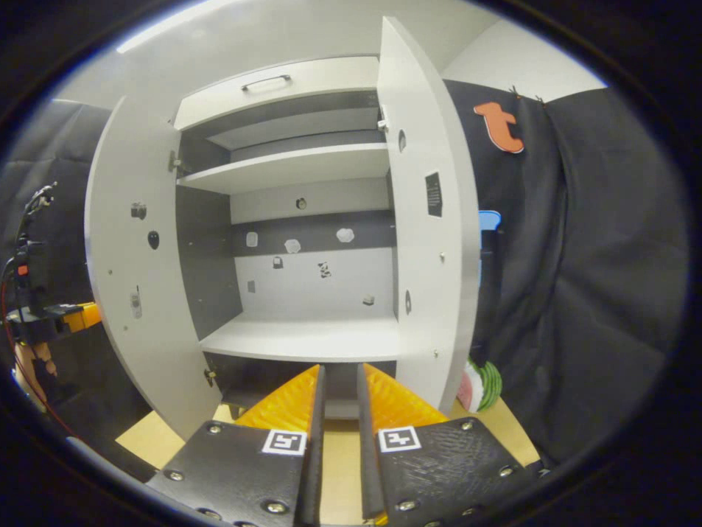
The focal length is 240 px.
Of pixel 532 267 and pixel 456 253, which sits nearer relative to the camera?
pixel 456 253

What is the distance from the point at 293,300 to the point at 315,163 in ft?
1.51

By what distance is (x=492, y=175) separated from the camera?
2.142ft

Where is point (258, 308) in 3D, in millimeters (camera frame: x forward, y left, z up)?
(711, 299, -164)

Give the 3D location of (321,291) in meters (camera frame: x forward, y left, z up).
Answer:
(0.699, 0.088, -0.095)

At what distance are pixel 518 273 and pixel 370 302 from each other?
56.6cm

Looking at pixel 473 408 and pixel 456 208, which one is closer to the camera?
pixel 456 208

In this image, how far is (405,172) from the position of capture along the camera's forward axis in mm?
278

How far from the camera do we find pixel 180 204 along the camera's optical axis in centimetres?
41.6

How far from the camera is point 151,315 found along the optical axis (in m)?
0.31

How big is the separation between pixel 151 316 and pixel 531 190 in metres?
1.16

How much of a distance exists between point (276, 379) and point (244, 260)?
420 mm

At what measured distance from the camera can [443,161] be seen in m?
0.15

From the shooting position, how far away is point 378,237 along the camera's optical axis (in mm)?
653

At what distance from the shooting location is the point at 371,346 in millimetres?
496

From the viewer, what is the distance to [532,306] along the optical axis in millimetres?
735

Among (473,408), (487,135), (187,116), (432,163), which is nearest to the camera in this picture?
(432,163)

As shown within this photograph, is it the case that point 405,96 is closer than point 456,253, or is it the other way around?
point 456,253

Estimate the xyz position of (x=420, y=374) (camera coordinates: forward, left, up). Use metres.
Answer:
(0.251, -0.086, -0.153)

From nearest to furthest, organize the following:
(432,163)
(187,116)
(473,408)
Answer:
(432,163), (187,116), (473,408)

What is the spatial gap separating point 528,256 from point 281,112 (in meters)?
0.91

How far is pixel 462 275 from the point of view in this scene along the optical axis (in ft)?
0.48

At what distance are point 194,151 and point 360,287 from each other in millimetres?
630
